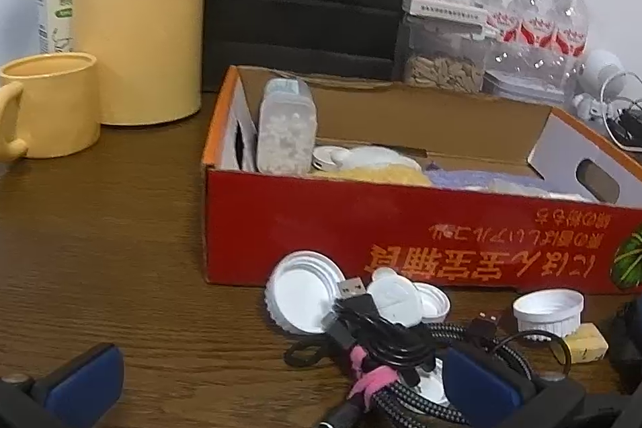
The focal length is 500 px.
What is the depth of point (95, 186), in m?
0.372
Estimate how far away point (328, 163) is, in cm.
41.5
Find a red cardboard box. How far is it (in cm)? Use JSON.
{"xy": [442, 237], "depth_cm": 26.2}
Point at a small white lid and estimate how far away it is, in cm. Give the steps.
Location: (300, 291)
Edges: (286, 331), (317, 253)
Span in pixels = √((317 − 286)² + (331 − 253)²) = 84 px
Real span ≈ 4.2 cm
Distance from the camera = focal length × real span / span in pixels = 500 × 4.2 / 84 = 25.0 cm
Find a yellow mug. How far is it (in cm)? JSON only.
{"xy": [42, 112], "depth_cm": 38.6}
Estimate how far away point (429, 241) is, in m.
0.263
